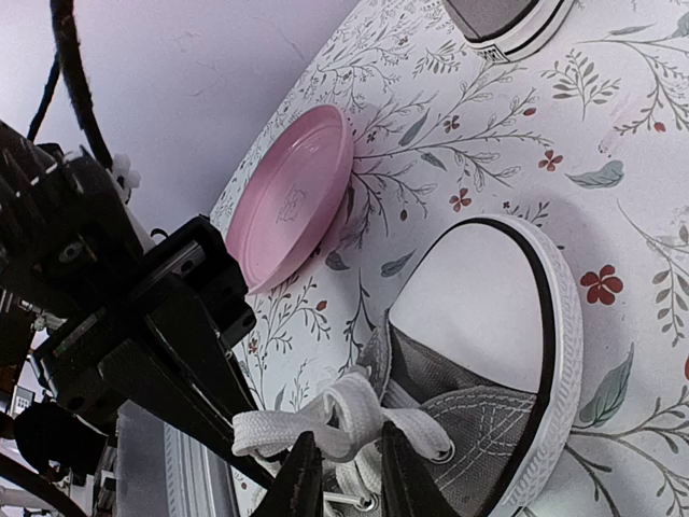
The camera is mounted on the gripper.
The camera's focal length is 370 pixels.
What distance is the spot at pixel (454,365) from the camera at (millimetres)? 107 millimetres.
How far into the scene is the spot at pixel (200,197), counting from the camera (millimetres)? 689 millimetres.
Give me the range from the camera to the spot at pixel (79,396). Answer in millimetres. 107 millimetres.
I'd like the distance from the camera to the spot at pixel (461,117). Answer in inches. 8.5 inches.
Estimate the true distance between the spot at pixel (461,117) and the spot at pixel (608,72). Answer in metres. 0.099 metres.
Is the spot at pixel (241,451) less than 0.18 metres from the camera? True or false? True.
